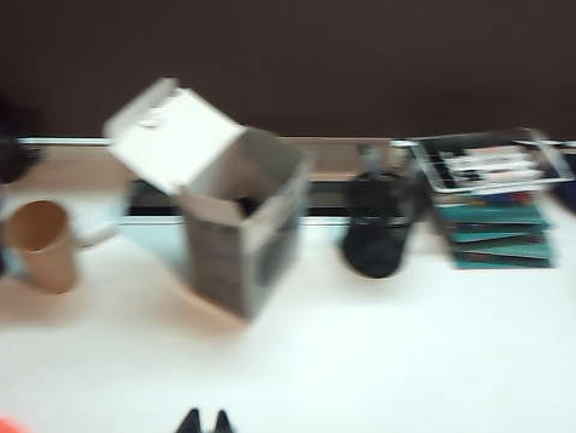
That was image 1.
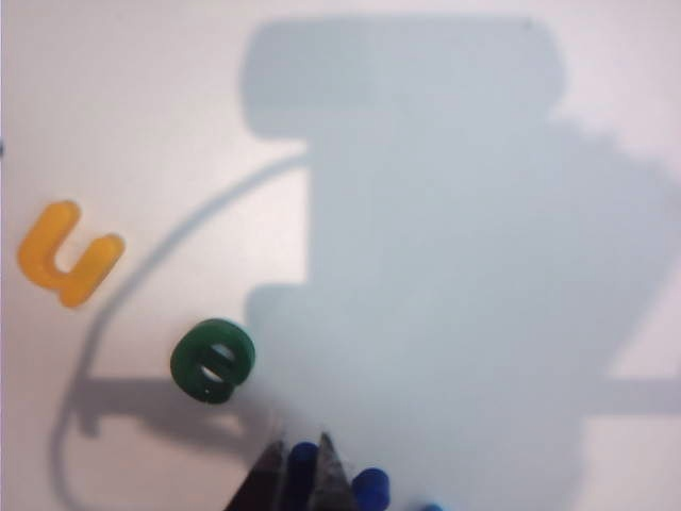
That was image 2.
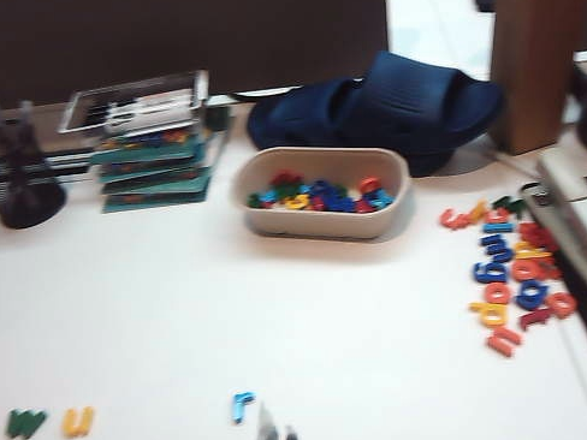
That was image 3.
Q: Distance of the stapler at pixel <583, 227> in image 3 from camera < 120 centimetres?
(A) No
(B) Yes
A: B
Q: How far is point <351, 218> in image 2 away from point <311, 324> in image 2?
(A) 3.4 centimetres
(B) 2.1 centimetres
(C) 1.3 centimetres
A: A
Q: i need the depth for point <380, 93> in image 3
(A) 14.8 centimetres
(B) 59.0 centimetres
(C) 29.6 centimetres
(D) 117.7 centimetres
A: B
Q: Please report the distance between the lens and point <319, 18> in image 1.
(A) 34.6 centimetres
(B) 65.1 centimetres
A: B
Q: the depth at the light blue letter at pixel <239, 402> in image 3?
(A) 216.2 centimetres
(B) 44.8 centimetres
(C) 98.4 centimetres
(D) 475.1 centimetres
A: B
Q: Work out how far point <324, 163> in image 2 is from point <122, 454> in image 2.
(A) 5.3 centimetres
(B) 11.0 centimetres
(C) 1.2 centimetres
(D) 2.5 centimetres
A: B
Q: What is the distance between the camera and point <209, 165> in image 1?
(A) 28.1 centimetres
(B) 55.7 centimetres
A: B
